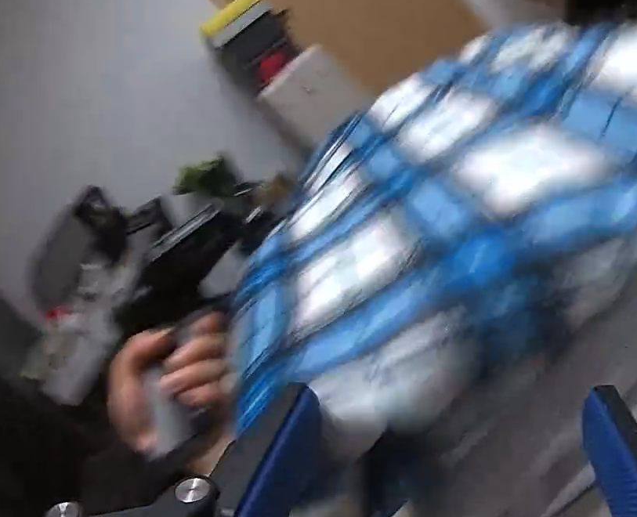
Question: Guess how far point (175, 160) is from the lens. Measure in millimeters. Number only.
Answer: 2043

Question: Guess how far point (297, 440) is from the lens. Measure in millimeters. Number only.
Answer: 103

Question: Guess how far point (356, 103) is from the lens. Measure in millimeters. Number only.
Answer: 1642

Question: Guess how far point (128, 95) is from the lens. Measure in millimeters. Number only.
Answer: 1948

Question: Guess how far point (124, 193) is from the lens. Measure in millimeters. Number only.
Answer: 2060

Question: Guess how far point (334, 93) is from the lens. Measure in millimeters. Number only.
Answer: 1627

